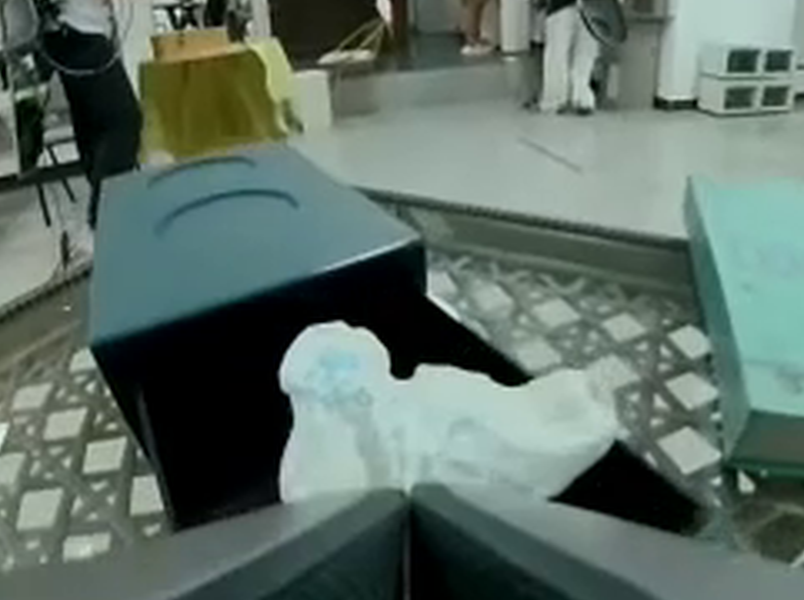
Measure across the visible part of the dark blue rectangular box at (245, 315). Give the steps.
Physical size ~ 14.5 cm
Endpoints: (104, 384), (416, 234)
Size in the image = sqrt((416 - 104)**2 + (384 - 234)**2) = 346 px
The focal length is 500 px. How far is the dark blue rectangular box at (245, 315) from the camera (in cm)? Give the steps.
Distance = focal length * physical size / size in the image = 500 * 14.5 / 346 = 21.0 cm
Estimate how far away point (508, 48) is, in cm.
505.7
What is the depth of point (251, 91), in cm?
210.3
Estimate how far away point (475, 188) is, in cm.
237.8
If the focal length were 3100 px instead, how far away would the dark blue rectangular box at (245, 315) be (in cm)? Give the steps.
Distance = focal length * physical size / size in the image = 3100 * 14.5 / 346 = 129.9 cm
